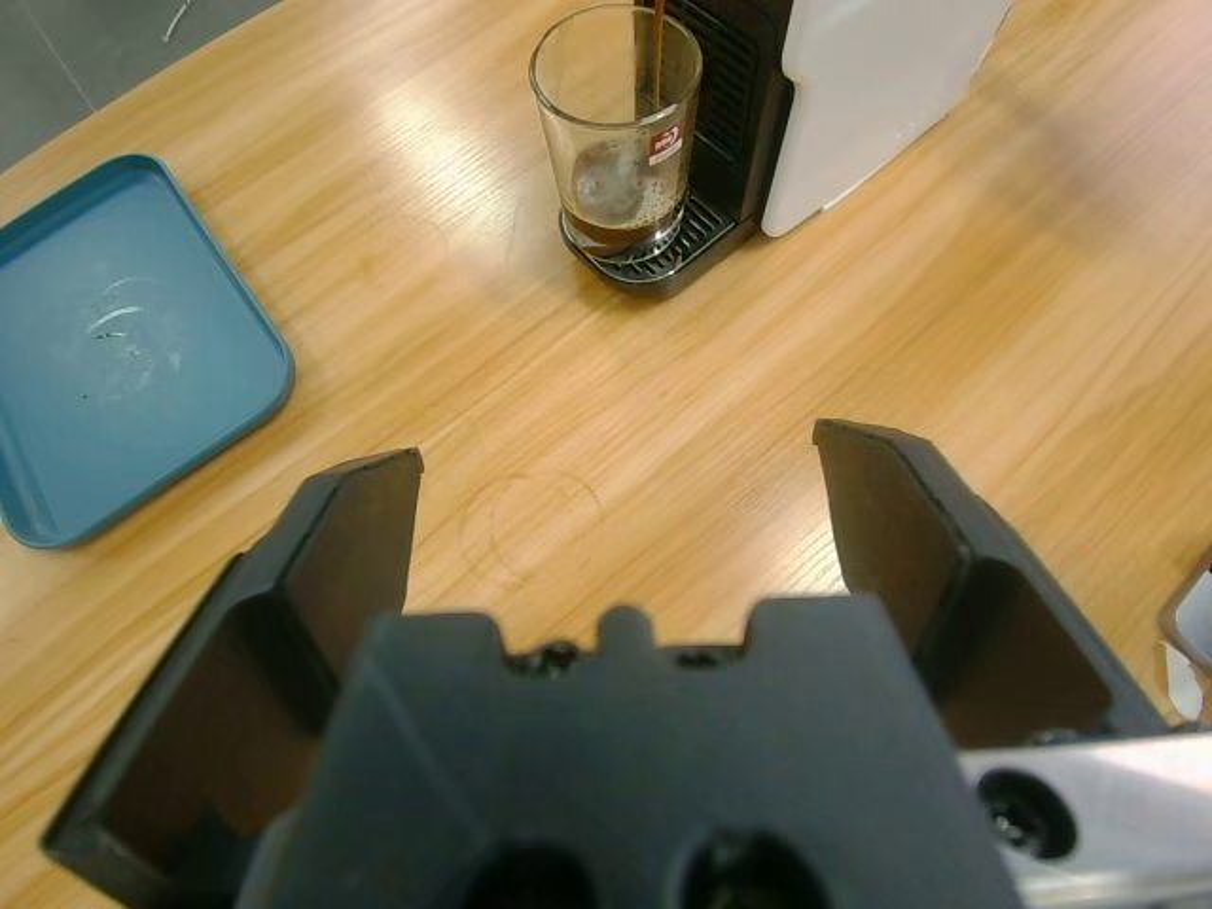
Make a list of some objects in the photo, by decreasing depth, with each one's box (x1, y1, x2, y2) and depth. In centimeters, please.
1. blue tray: [0, 155, 294, 547]; 32.8 cm
2. clear glass cup: [530, 6, 703, 261]; 28.4 cm
3. black white coffee machine: [564, 0, 1011, 295]; 25.0 cm

